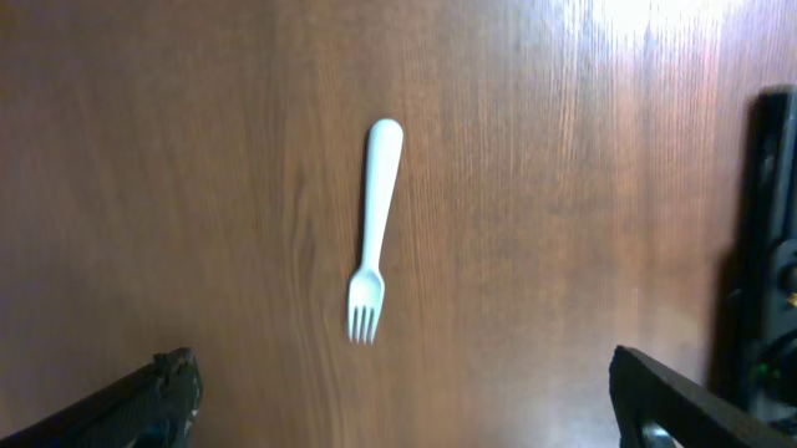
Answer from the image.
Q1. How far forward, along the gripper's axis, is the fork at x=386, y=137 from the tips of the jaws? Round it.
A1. 20 centimeters

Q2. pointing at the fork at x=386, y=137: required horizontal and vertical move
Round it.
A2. left: 1 centimeter; up: 1 centimeter

